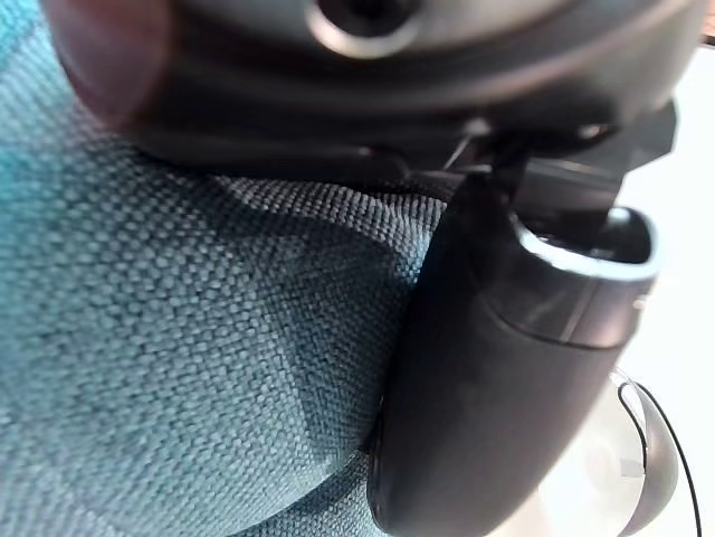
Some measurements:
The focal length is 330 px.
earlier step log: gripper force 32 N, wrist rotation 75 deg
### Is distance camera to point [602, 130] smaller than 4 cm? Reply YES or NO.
NO

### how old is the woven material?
Can't tell from a photo.

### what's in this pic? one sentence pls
A close-up of blue-grey woven fabric pressed up against dark, smooth gripper parts, with a bright white area on the right.

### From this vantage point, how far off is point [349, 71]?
4.2 cm

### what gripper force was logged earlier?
32 N

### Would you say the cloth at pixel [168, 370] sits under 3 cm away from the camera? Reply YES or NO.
NO

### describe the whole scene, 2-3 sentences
Coarse woven blue-grey fabric fills the left and middle of the view, with a bulging fold near the bottom. Dark, shiny gripper parts cover the top and run down the centre right. The right side is bright white, with a rounded pale and grey object and a thin dark cord-like line at the lower right.

